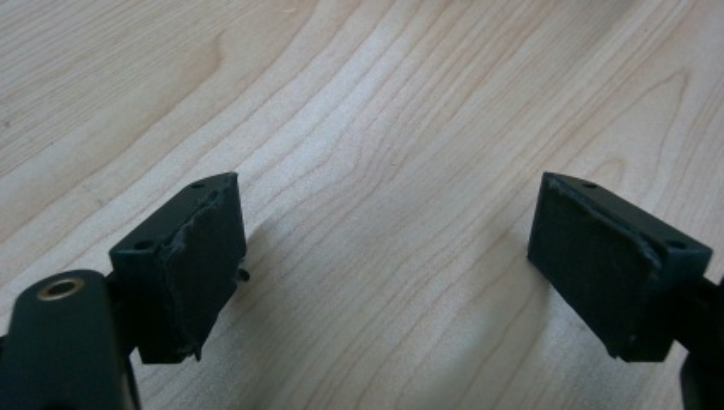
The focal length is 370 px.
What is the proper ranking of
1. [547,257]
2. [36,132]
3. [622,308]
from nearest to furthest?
[622,308], [547,257], [36,132]

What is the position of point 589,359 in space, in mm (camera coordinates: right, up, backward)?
(56, -38, -90)

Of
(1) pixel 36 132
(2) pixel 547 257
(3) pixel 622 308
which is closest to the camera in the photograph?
(3) pixel 622 308

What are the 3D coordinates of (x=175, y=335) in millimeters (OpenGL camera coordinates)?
(-31, -22, -61)

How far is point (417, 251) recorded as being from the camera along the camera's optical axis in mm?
101

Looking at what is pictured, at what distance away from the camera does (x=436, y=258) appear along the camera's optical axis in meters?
0.10

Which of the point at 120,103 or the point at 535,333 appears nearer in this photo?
the point at 535,333

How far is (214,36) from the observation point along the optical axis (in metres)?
0.13

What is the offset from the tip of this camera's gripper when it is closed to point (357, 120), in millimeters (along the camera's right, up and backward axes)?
(-11, 29, -8)

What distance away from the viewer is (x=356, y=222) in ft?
0.34

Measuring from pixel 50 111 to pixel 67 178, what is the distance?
0.03 m

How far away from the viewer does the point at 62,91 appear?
0.12 metres

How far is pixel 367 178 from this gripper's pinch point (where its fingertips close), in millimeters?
13

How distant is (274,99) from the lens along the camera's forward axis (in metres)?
0.12

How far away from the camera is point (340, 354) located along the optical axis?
0.297ft

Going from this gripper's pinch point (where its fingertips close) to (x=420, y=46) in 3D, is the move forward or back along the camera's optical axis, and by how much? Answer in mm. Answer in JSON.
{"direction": "forward", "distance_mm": 21}

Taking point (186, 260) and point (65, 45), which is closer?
point (186, 260)

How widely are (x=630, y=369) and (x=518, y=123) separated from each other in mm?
74

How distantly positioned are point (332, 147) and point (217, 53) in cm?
5.7

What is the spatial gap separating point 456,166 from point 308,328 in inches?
2.49

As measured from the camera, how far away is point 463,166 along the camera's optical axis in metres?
0.11

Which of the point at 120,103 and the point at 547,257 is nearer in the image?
the point at 547,257

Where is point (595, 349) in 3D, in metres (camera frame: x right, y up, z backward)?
(0.058, -0.036, -0.091)

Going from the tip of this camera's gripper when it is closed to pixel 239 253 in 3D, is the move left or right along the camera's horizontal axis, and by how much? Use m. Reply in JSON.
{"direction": "left", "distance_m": 0.040}

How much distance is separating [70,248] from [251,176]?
52 mm

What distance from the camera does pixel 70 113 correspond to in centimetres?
11.9
